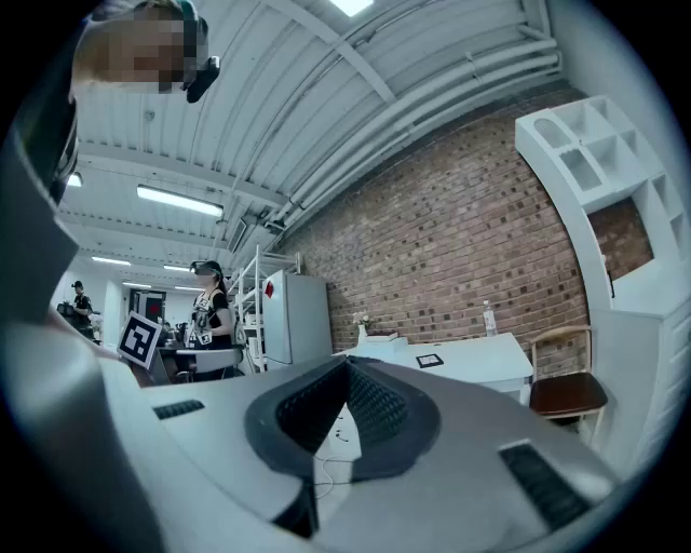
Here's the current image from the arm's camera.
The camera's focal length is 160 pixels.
The spot at [311, 338] or the spot at [401, 340], which one's closer?
Answer: spot at [401, 340]
The spot at [307, 305] or the spot at [492, 291], which one's closer?
Answer: spot at [492, 291]
The spot at [268, 308] or the spot at [274, 258], which one's closer?
Answer: spot at [268, 308]
distance from camera to the spot at [434, 133] (feet)? Number only.
Answer: 3.9
